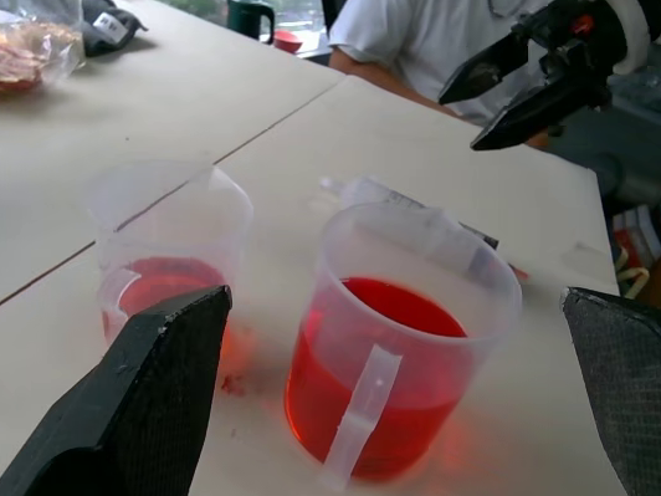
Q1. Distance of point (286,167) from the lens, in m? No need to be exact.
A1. Around 0.47 metres.

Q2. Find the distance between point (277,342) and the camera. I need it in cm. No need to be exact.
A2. Estimated at 29 centimetres.

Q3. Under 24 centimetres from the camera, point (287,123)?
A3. No.

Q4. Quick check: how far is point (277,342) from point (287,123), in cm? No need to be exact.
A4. Just about 32 centimetres.

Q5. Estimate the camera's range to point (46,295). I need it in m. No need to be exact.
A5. Roughly 0.28 metres from the viewpoint.

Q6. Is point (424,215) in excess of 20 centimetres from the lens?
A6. Yes.

